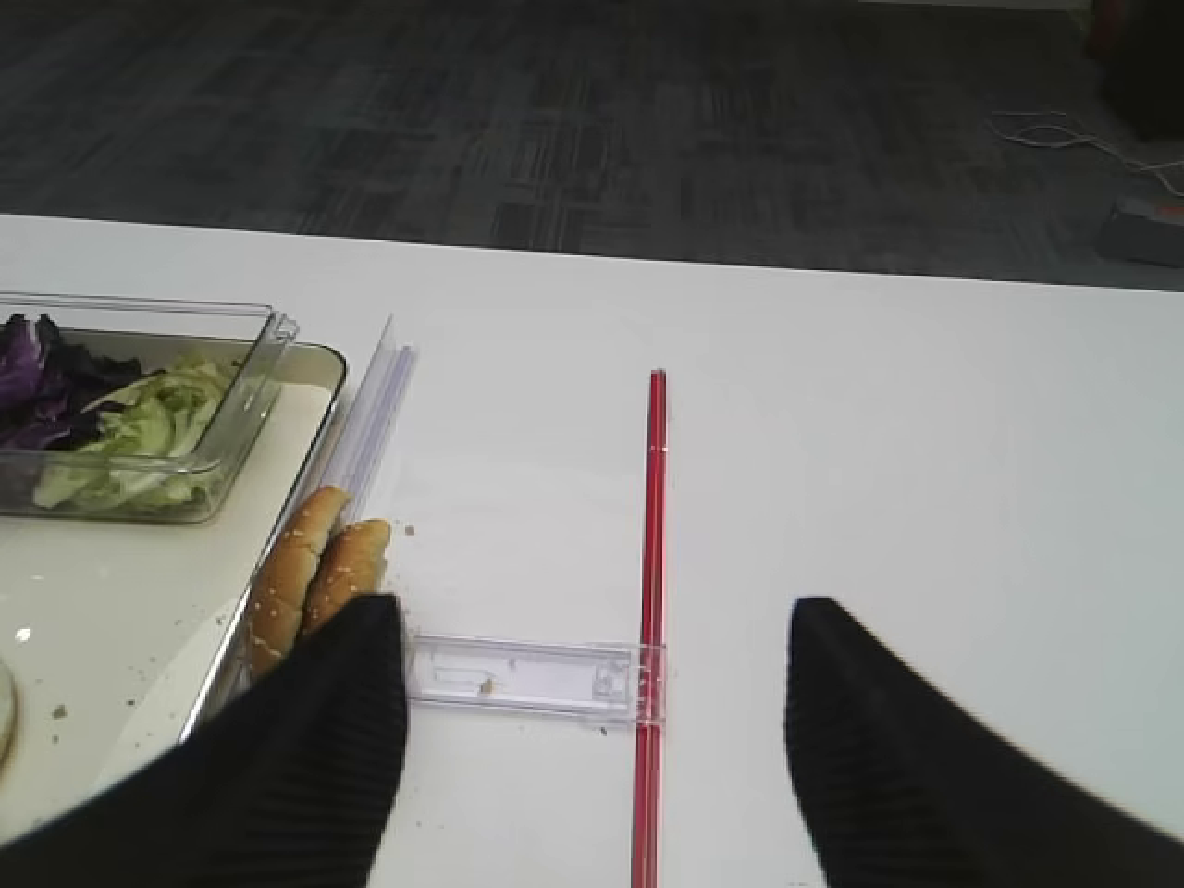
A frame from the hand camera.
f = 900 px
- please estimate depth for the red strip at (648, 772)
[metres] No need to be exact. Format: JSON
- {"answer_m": 0.38}
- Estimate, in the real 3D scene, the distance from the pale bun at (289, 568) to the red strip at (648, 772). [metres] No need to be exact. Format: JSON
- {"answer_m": 0.17}
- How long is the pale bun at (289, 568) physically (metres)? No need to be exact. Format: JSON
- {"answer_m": 0.07}
